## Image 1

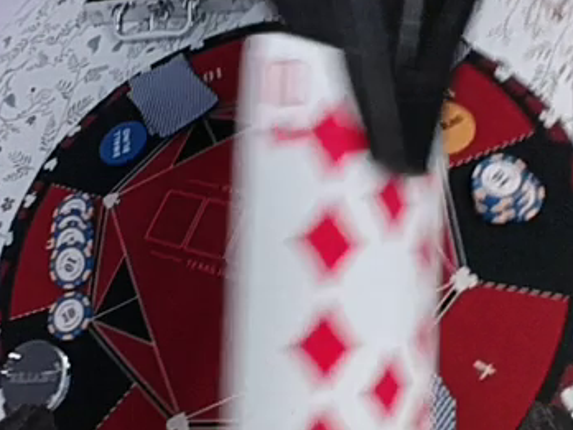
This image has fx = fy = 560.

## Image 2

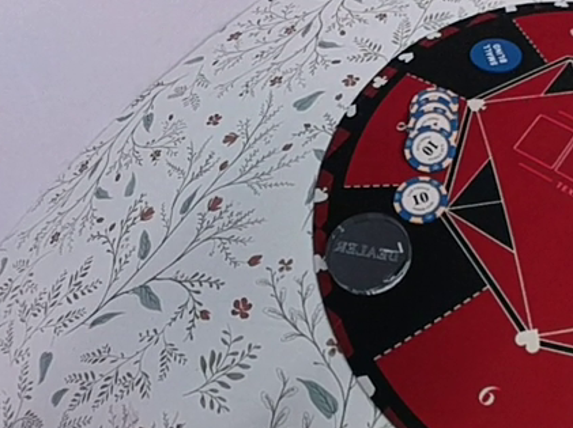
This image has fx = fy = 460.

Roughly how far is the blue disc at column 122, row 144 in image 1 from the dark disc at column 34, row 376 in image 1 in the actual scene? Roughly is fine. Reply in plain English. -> Roughly 9 inches in a straight line.
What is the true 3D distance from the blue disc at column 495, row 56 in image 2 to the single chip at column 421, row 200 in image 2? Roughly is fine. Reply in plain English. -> It comes to 7 inches.
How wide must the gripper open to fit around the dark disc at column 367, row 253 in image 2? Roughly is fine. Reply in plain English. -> Looks like 2 inches.
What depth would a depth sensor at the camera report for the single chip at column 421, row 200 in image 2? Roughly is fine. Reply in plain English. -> That's 13 inches.
